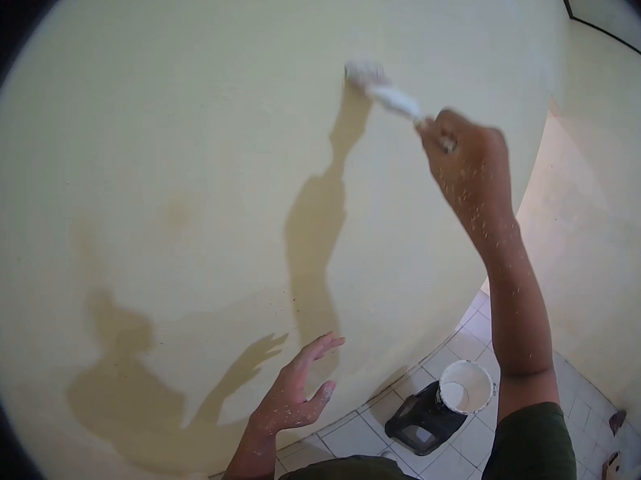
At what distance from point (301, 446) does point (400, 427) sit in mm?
578

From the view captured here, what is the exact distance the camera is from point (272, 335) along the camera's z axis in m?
0.445

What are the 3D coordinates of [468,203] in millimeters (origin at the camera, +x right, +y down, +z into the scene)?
(124, -32, 180)

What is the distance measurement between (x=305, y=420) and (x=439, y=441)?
3.977 ft

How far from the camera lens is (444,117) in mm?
176

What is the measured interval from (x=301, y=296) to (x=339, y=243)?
11.4 centimetres

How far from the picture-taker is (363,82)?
0.246 meters

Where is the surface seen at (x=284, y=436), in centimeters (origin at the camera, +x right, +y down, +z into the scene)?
(-22.3, 104.9, 100.0)

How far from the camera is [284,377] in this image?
0.287 meters

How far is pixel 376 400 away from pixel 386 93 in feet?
5.425

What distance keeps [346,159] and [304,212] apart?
0.091 meters

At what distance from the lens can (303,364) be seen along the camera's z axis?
0.934 ft

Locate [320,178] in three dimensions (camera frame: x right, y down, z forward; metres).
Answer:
(0.000, -0.081, 0.315)

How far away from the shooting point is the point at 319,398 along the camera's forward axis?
0.908ft

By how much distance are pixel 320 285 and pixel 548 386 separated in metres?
0.407

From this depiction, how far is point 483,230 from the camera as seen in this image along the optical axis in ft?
0.589

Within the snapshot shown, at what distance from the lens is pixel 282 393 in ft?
0.905

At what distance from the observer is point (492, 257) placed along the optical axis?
0.184 m
